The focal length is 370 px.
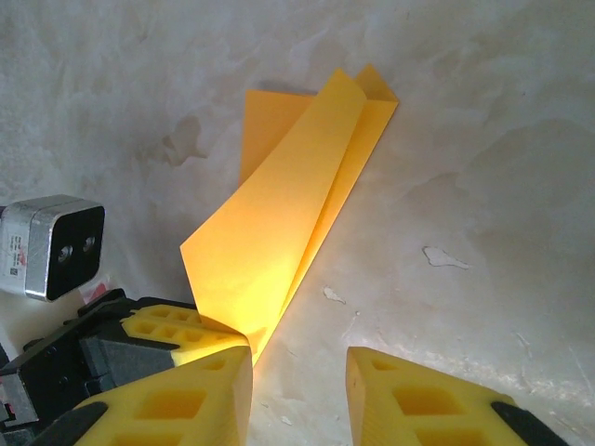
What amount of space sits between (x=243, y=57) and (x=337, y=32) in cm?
5.5

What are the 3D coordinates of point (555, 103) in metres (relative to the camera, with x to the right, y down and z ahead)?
(0.076, -0.036, 0.107)

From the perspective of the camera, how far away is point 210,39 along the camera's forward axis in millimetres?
194

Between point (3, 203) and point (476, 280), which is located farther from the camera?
point (3, 203)

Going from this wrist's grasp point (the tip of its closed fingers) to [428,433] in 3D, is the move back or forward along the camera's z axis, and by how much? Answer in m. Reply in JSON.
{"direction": "back", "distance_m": 0.036}

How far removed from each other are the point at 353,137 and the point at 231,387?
10.7cm

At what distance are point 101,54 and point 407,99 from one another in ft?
0.798

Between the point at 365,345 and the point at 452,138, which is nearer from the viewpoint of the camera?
the point at 452,138

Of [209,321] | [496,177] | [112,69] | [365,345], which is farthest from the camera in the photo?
[112,69]

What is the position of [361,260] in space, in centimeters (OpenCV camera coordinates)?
(2.7, 1.4, 15.4)

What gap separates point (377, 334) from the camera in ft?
0.503

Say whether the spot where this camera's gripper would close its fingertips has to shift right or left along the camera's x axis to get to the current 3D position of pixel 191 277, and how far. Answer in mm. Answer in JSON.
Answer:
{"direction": "left", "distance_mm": 49}

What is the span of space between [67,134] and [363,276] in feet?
1.004

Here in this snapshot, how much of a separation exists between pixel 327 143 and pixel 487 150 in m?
0.055

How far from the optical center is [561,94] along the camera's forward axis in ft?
0.346

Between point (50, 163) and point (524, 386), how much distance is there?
41.3cm

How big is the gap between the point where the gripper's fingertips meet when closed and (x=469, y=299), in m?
0.071

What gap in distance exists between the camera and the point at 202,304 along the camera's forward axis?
0.174 meters

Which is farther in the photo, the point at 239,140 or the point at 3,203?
the point at 3,203

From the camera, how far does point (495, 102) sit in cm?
11.6

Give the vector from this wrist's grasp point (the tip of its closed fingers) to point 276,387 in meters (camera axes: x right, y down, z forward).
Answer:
(-0.012, 0.051, 0.102)

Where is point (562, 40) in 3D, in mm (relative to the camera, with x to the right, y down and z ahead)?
(76, -54, 104)

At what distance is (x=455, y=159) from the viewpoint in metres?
0.126

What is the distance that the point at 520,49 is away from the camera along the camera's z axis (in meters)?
0.110

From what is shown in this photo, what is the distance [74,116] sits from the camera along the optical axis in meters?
0.309

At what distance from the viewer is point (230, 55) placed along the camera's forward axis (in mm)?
187

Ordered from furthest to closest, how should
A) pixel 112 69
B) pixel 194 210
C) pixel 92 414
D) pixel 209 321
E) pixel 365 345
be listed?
pixel 112 69 → pixel 194 210 → pixel 209 321 → pixel 365 345 → pixel 92 414
